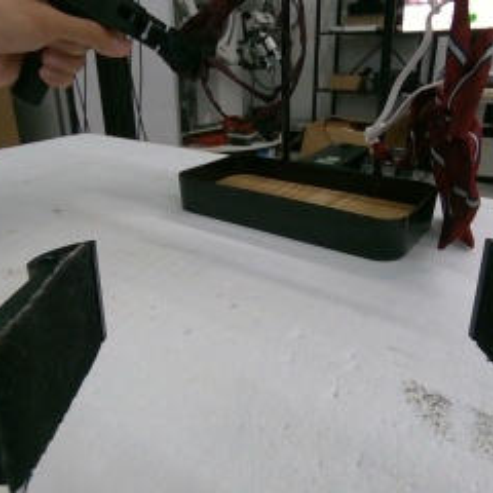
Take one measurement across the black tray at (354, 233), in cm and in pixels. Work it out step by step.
Real size ≈ 19.3 cm
Edge pixels: (182, 185), (427, 225)
Size in the image = √((427 - 182)² + (225 - 185)²) = 248 px
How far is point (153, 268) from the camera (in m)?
0.291
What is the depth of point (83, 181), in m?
0.475
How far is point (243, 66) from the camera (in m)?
2.911
